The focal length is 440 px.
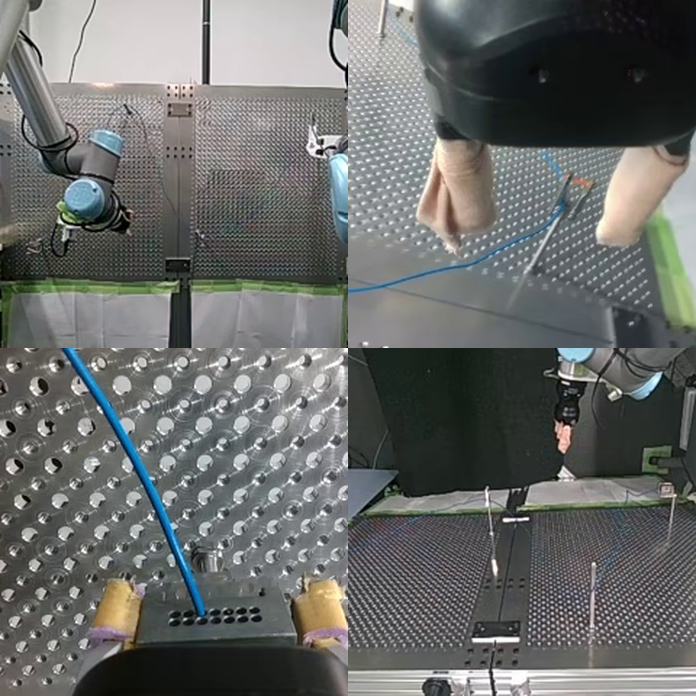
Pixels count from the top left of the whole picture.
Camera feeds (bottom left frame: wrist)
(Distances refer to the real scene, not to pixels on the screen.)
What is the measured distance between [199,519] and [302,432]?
7.4 centimetres

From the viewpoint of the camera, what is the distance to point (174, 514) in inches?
9.81

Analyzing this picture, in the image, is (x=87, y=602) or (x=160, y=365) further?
(x=87, y=602)

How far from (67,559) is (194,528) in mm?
77

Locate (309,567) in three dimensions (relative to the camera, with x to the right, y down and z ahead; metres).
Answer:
(0.083, 0.028, 0.262)

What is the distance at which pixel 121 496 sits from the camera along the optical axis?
24.5 cm

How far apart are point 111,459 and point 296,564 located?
126 mm

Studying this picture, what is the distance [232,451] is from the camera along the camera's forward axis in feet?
0.765

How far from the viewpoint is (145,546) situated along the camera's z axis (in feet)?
0.846

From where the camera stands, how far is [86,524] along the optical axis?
253 millimetres

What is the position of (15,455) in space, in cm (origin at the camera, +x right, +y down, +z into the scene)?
(-8.2, -3.4, 23.8)

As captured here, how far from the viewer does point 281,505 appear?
0.805 feet

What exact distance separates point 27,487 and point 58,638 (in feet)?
0.335

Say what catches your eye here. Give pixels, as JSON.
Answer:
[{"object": "black connector block", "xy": [215, 616]}, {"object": "blue cable", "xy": [151, 492]}]

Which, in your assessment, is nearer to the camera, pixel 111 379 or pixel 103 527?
pixel 111 379

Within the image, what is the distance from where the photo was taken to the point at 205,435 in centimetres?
23.0

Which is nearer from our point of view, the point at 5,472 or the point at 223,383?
the point at 223,383

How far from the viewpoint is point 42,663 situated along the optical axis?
11.62 inches
